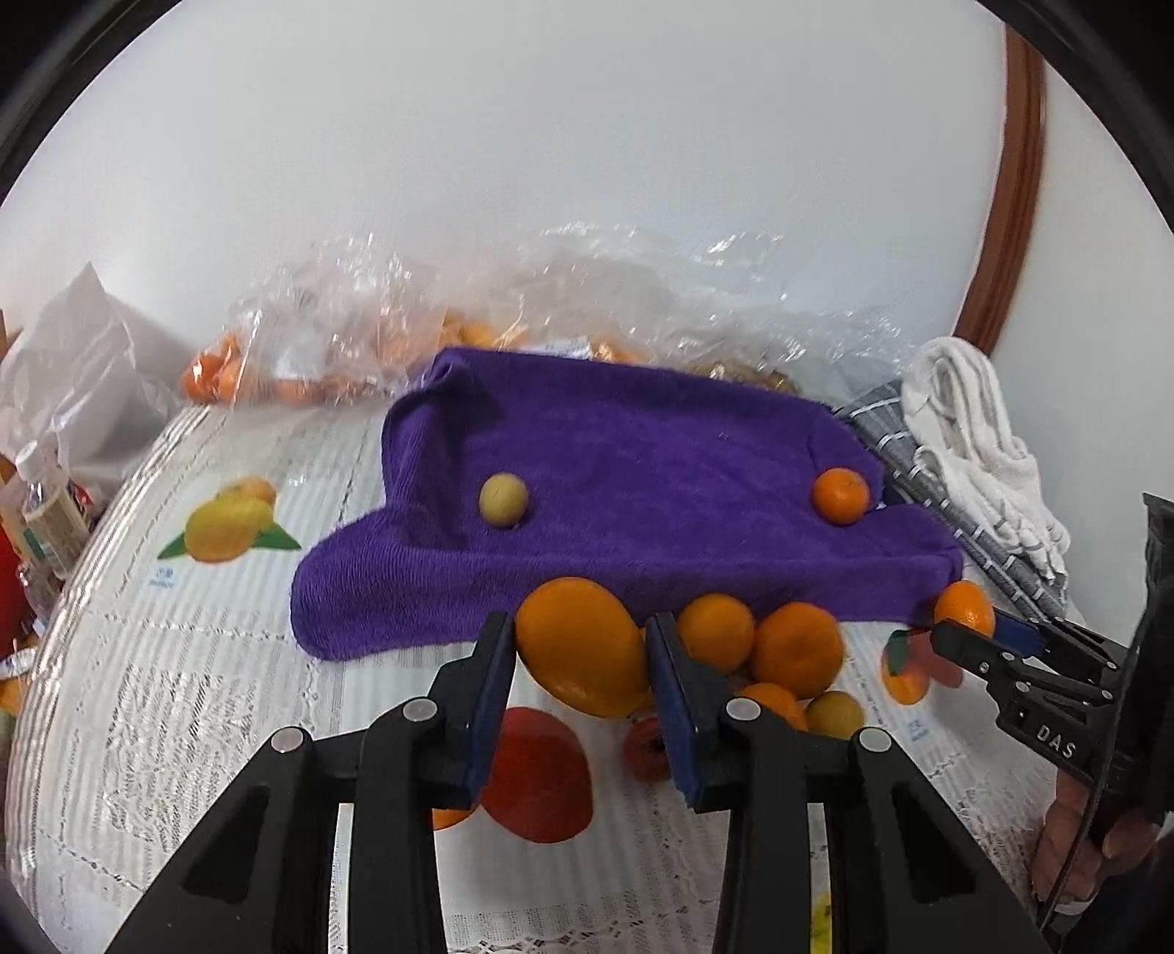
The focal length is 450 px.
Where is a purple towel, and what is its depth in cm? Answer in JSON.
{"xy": [670, 488], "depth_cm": 27.1}
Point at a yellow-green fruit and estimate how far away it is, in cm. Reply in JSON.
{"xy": [833, 713], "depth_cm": 14.6}
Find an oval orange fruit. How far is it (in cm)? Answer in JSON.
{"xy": [797, 654], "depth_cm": 15.6}
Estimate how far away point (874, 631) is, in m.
0.211
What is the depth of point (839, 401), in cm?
43.8
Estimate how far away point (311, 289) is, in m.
0.259
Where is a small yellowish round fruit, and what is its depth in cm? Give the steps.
Position in the image: (503, 501)
Endpoints: (503, 472), (503, 528)
Size in pixels = 528 - 472 = 56 px
Real size ≈ 2.6 cm
Depth = focal length · real size / size in pixels = 450 · 2.6 / 56 = 20.9 cm
